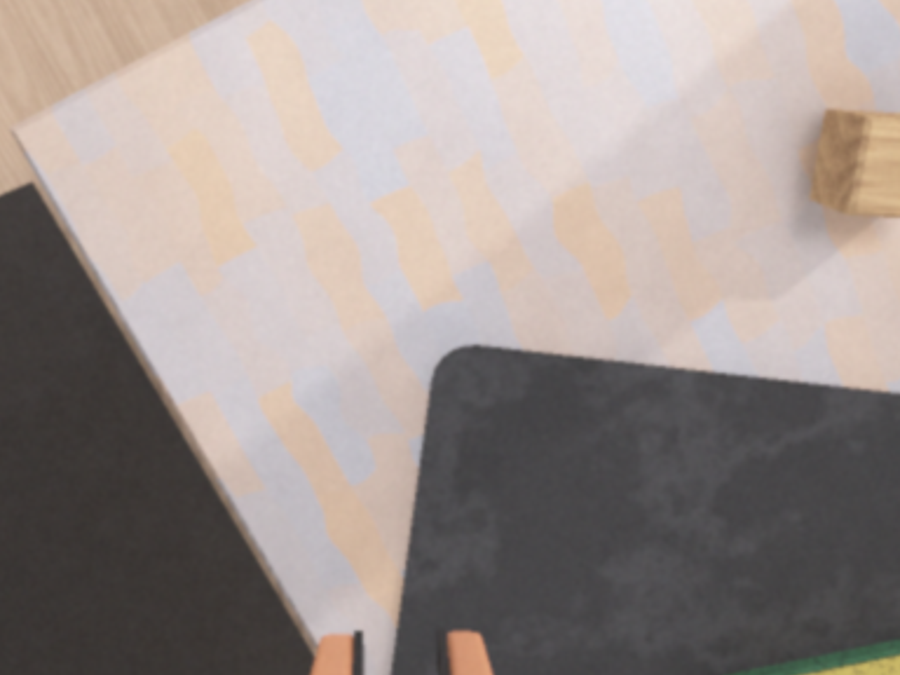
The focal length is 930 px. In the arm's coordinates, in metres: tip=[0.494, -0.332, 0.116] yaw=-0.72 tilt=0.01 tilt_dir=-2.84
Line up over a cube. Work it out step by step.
Cube: at (887, 165)
Spot straight below the gripper: (397, 373)
Offset right in the picture ≈ 0.127 m
Offset up in the picture ≈ 0.065 m
Picture right, in the arm's axes = (cos(yaw), sin(yaw)) = (cos(-0.72), sin(-0.72)) = (0.752, -0.659)
Picture up, in the arm's axes = (-sin(yaw), cos(yaw)) = (0.659, 0.752)
Move = offset right * picture right + offset up * picture up = 0.127 * (0.752, -0.659) + 0.065 * (0.659, 0.752) = (0.138, -0.035) m
Target = tip + move = (0.494, -0.332) + (0.138, -0.035) = (0.632, -0.367) m
Length of the move = sqrt(0.138^2 + (-0.035)^2) = 0.142 m
Lined up before the move (within 0.02 m)? 0.142 >= 0.02, so no
